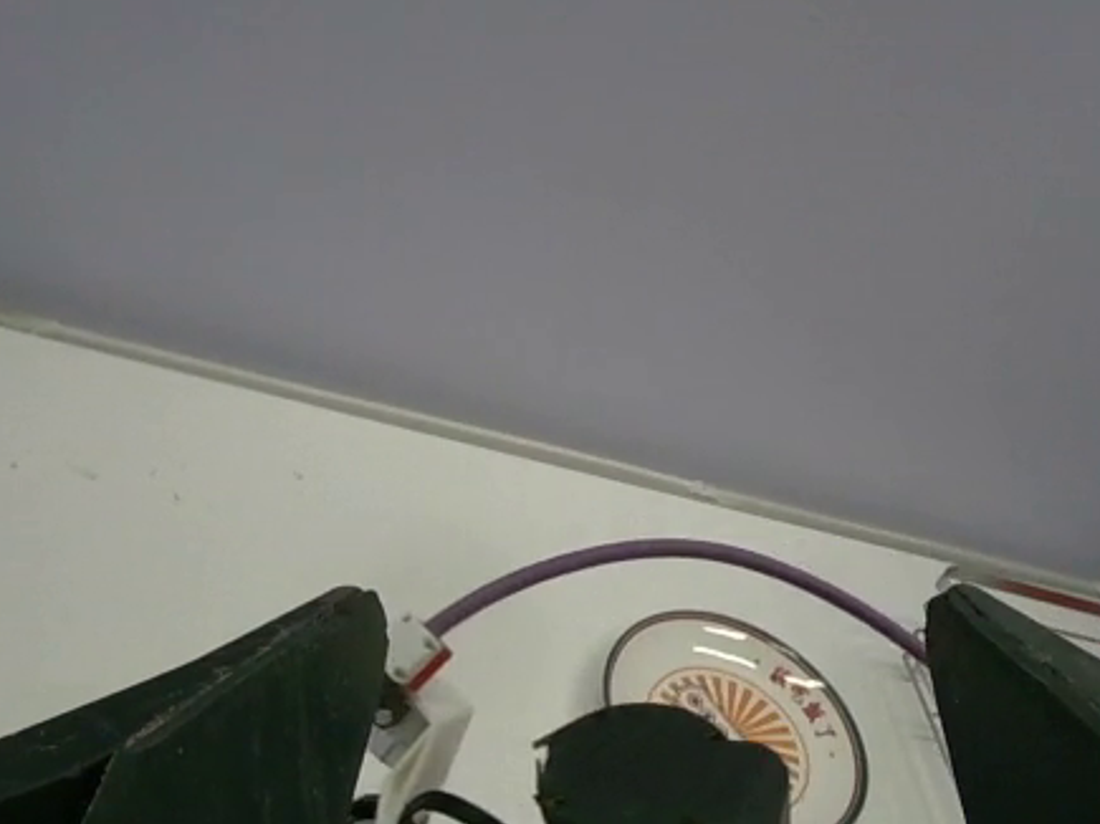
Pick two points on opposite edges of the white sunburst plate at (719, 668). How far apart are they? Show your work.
Real span ≈ 19.8 cm
Edges: (635, 627), (861, 801)
Apparent span = sqrt((861 - 635)^2 + (801 - 627)^2) = 285 px
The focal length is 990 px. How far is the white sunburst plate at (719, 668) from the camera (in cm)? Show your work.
Distance = focal length * real span / apparent span = 990 * 19.8 / 285 = 68.8 cm
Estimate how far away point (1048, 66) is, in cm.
73.5
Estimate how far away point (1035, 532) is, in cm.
106.5
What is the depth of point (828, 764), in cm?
70.0
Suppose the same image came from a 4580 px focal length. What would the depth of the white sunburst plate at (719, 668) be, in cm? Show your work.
Distance = focal length * real span / apparent span = 4580 * 19.8 / 285 = 318.2 cm
